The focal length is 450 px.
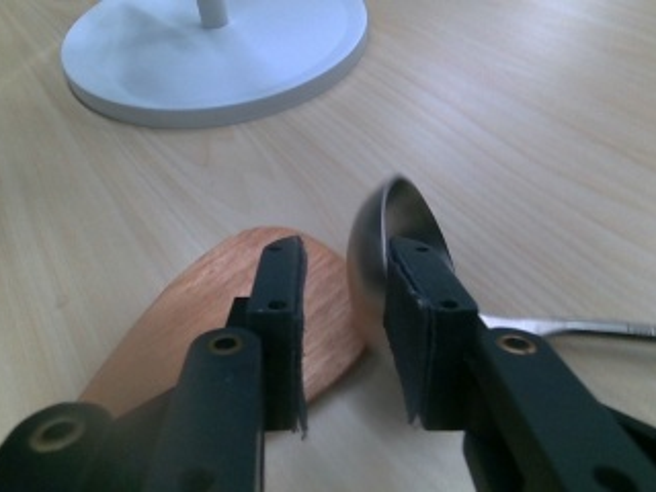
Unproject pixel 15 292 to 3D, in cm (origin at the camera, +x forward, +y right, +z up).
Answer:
(18.2, -13.3, -2.0)

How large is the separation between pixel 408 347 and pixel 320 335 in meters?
0.077

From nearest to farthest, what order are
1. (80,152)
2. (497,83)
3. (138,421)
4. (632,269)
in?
(138,421) < (632,269) < (80,152) < (497,83)

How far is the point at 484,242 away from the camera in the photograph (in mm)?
195

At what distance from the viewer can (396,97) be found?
10.32 inches

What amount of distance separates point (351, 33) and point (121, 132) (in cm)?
15.6

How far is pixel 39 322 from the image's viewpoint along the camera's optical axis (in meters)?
0.172

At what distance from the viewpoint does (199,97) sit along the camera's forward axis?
0.811 feet

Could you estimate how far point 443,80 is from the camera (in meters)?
0.272

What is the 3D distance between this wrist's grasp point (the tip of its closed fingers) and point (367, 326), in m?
0.028

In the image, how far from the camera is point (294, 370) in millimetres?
79

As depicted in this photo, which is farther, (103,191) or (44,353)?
(103,191)

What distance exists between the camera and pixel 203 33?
293 mm

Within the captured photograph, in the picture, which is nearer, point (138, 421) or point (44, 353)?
point (138, 421)

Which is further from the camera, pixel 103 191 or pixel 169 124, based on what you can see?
pixel 169 124

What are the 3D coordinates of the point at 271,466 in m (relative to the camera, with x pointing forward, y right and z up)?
(0.139, -0.018, -0.069)

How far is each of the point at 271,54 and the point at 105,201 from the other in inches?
5.37

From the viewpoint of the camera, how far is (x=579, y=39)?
0.975ft

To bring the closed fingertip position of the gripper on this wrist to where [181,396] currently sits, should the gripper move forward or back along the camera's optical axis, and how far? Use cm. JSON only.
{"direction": "back", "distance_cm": 5.4}

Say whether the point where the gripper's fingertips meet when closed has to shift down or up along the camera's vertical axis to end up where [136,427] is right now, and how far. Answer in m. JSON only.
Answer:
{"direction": "down", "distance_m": 0.020}

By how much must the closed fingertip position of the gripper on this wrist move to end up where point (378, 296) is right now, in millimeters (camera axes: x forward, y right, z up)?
(5, 10, -7)

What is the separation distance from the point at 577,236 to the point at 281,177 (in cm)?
13.6

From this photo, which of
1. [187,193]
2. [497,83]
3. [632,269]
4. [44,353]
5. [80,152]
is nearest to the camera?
[44,353]

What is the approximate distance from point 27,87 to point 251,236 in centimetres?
21.5

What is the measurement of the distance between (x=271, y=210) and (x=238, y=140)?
5.7 centimetres

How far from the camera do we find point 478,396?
7.2cm

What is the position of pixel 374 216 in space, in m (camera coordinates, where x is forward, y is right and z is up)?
(0.128, 0.013, 0.008)
